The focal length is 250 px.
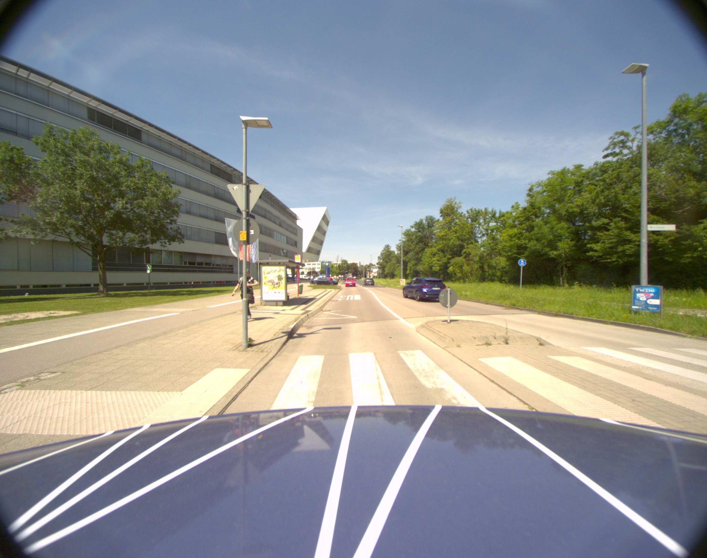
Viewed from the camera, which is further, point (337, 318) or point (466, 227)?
point (466, 227)

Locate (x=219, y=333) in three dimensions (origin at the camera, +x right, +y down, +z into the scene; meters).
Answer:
(-3.88, 1.48, 7.12)

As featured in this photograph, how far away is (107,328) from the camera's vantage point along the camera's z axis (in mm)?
7527

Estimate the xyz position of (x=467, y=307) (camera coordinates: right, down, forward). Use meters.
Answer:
(6.51, 1.47, 14.30)

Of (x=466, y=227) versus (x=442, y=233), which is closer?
(x=466, y=227)

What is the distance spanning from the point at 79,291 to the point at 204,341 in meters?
27.6

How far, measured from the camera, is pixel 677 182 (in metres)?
14.1

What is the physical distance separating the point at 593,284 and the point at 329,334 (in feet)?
77.7

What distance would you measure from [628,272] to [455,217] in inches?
1265

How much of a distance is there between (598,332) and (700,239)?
39.8ft

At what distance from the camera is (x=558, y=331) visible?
781cm

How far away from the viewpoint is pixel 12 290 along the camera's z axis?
65.5 ft

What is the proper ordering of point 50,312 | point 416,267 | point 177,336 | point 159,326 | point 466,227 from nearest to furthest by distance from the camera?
1. point 177,336
2. point 159,326
3. point 50,312
4. point 466,227
5. point 416,267

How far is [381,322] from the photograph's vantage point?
31.2ft

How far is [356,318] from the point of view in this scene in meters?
10.5

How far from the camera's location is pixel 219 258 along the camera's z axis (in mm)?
36836

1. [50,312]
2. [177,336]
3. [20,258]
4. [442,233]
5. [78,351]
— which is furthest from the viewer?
[442,233]

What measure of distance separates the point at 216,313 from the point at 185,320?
1.66 meters

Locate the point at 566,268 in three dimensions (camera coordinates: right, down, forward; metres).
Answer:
(20.18, -1.25, 23.67)

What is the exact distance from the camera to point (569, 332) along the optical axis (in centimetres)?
770

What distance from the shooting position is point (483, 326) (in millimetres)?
8410

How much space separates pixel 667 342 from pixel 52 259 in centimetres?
3802

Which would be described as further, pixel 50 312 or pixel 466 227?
pixel 466 227
